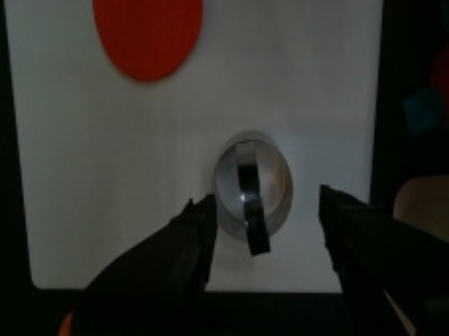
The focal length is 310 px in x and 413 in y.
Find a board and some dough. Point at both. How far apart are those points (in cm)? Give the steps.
Board: pixel (296, 36), depth ≈ 22.8 cm
Dough: pixel (148, 2), depth ≈ 21.8 cm
Gap across the image ≈ 10.7 cm
Depth gap = 22.8 - 21.8 = 1.0 cm
Straight-line distance = sqrt(gap across the image^2 + depth gap^2) = sqrt(10.7^2 + 1.0^2) = 10.7 cm
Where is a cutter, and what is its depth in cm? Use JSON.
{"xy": [253, 189], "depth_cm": 18.2}
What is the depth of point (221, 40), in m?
0.227
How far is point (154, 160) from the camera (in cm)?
23.9
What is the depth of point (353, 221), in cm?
10.7
